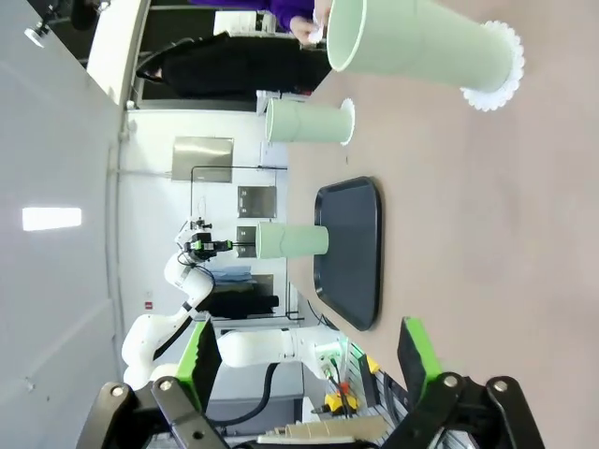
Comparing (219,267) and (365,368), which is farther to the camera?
(219,267)

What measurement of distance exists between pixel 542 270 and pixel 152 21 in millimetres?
5299

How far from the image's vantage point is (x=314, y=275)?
0.841m

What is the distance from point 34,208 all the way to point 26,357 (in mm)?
1190

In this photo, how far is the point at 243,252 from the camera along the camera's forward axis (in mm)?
4370

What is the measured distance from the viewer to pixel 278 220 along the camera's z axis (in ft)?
14.775

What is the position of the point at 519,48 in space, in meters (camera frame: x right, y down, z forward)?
(0.194, -0.168, 0.231)

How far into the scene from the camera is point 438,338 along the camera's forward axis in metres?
0.375

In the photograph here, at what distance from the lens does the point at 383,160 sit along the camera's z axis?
1.704 ft

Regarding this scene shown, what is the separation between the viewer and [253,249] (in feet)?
14.447

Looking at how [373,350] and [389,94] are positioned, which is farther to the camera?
[373,350]

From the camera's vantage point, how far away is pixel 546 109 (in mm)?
217

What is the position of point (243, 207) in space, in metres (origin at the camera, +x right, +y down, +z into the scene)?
(-0.800, -0.345, 4.395)

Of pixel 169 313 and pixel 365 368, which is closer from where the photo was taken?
pixel 365 368

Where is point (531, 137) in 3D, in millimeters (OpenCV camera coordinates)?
(194, -82, 238)

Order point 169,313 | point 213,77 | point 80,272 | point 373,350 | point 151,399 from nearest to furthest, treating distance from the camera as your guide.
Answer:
1. point 151,399
2. point 373,350
3. point 213,77
4. point 80,272
5. point 169,313

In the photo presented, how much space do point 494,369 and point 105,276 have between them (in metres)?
4.251

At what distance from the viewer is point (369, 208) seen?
21.61 inches

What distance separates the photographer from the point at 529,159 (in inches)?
9.54

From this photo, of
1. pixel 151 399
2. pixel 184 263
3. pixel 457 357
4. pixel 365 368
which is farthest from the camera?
pixel 184 263

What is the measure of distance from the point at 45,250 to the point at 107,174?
1596mm

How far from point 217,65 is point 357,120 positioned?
1.920 meters

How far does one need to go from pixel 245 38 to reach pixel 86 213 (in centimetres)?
247.6
